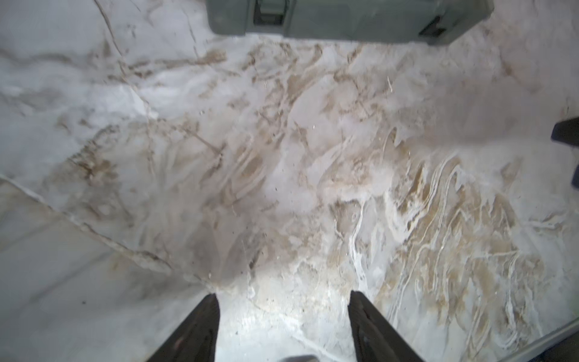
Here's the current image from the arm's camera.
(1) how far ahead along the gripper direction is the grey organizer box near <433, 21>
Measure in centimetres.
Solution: 19.6
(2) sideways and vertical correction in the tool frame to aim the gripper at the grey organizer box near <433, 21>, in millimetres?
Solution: right by 152, up by 137
